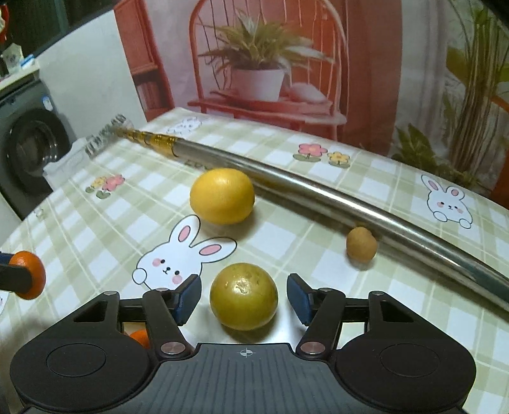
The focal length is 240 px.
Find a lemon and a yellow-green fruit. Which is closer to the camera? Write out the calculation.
Lemon: pixel (222, 196), depth ≈ 20.4 cm
Yellow-green fruit: pixel (244, 297), depth ≈ 14.3 cm
Comparison: 14.3 < 20.4
Closer to the camera: yellow-green fruit
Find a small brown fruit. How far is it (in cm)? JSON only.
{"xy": [361, 244], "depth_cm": 17.5}
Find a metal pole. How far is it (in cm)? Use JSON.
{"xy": [350, 204], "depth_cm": 19.6}
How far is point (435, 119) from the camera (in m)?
0.329
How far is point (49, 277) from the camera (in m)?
0.216
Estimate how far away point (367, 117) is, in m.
0.429
